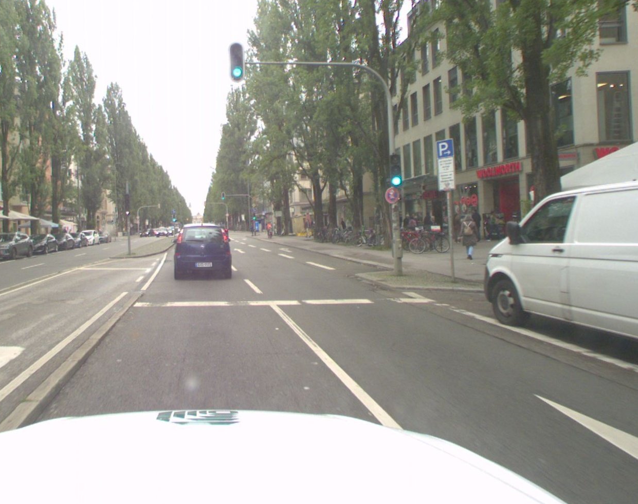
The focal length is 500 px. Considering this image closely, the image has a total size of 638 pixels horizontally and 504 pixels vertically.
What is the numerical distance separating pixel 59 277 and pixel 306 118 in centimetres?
2381

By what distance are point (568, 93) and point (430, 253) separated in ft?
41.0

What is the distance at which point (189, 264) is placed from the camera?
13.3 m

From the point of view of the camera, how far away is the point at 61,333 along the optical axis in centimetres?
624

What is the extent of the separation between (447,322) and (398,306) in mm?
1426

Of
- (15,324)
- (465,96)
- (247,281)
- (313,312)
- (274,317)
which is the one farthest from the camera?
(465,96)

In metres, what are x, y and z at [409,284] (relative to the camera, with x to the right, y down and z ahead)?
(1.84, 0.70, 12.22)

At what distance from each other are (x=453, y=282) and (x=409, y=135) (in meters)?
30.7

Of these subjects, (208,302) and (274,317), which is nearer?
(274,317)

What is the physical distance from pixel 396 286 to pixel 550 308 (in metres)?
4.94

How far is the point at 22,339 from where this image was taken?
5813 millimetres

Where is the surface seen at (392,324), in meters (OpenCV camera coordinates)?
(0.96, 1.04, 7.99)

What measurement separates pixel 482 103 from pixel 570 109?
13.7 meters

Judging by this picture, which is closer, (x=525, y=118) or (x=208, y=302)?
(x=208, y=302)

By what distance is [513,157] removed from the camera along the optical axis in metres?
29.5

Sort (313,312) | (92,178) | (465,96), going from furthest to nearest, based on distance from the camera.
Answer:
1. (92,178)
2. (465,96)
3. (313,312)

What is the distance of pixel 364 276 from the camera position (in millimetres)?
14206

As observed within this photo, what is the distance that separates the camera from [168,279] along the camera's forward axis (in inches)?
535

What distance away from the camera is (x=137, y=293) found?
10.8 meters

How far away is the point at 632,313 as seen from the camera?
6.18 m

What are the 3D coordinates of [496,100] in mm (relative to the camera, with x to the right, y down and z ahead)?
(4578, -4143, 15125)

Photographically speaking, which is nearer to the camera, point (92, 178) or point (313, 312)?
point (313, 312)

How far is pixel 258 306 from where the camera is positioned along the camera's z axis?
9259mm
